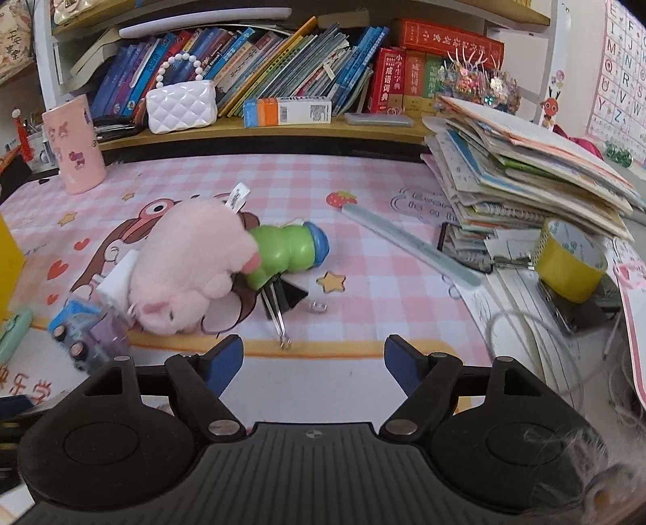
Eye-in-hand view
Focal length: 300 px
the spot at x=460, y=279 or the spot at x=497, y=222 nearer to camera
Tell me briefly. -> Looks like the spot at x=460, y=279.
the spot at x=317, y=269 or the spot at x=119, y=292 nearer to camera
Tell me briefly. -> Looks like the spot at x=119, y=292.
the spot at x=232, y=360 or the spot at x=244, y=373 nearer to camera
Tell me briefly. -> Looks like the spot at x=232, y=360.
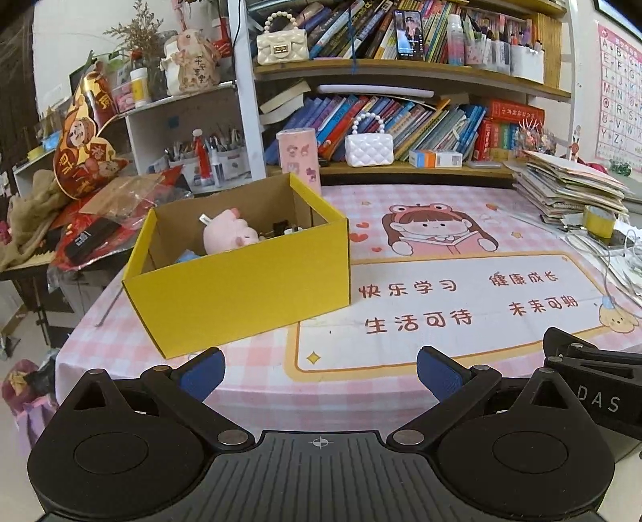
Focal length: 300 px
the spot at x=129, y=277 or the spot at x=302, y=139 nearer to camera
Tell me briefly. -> Looks like the spot at x=129, y=277.
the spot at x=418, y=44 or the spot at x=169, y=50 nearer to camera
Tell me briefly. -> Looks like the spot at x=169, y=50.
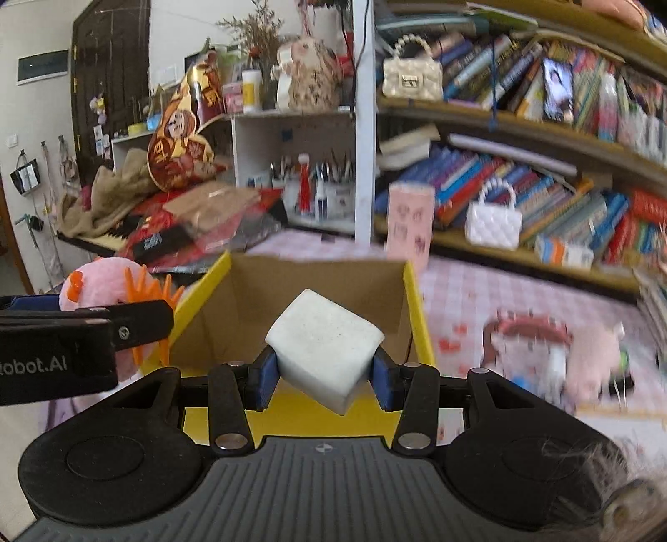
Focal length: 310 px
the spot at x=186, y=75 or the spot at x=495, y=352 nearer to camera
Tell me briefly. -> Looks like the spot at x=495, y=352.
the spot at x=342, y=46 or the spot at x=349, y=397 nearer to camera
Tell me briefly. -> Looks like the spot at x=349, y=397.
